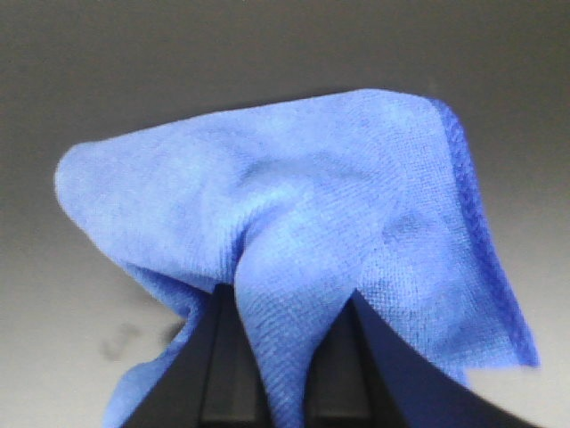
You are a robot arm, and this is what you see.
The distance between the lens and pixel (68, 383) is 15 centimetres.
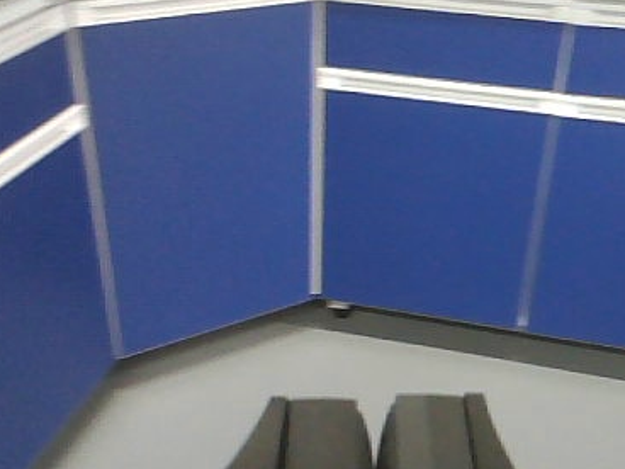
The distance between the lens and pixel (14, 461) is 120 centimetres.
